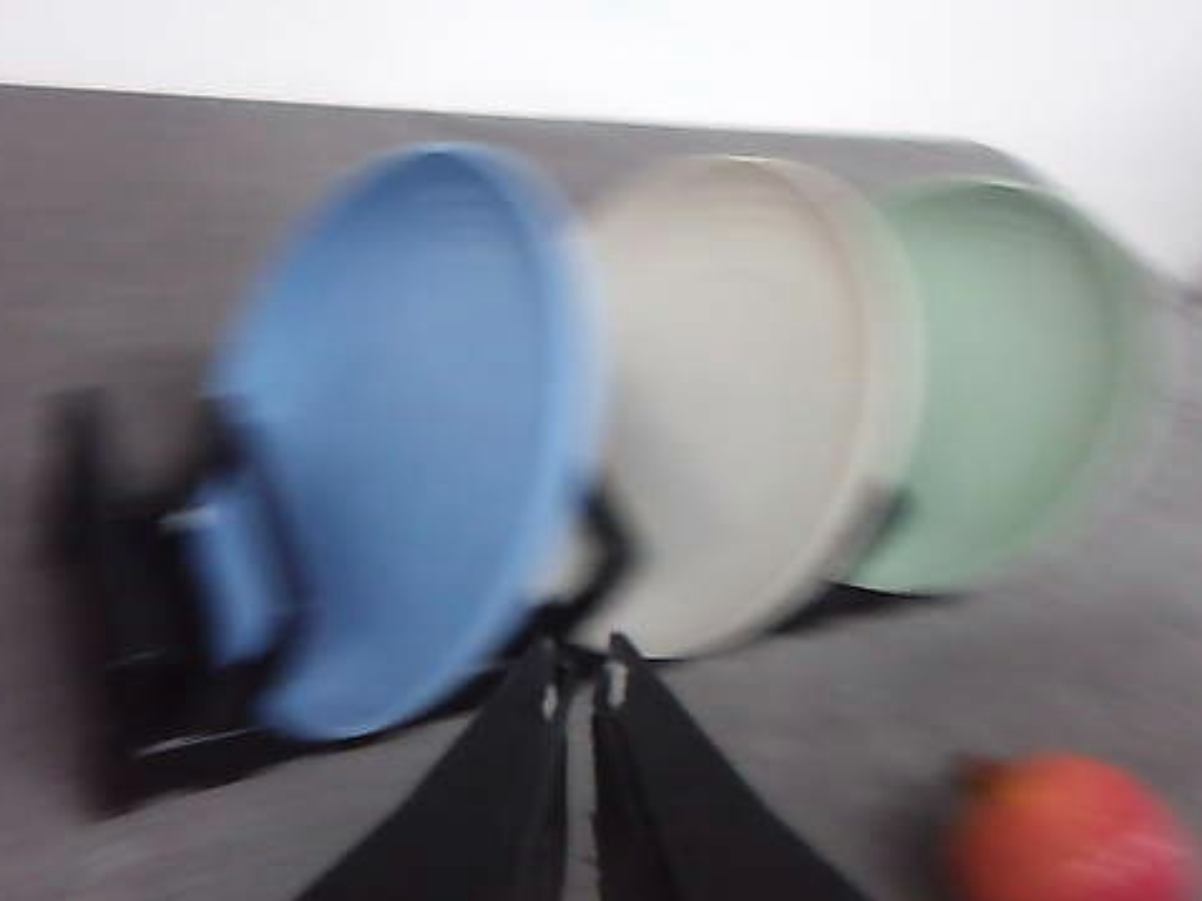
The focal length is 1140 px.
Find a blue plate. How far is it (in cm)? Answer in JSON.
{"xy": [406, 376], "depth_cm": 43.1}
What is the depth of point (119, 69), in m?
0.701
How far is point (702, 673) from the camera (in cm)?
50.2
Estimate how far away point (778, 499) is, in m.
0.443
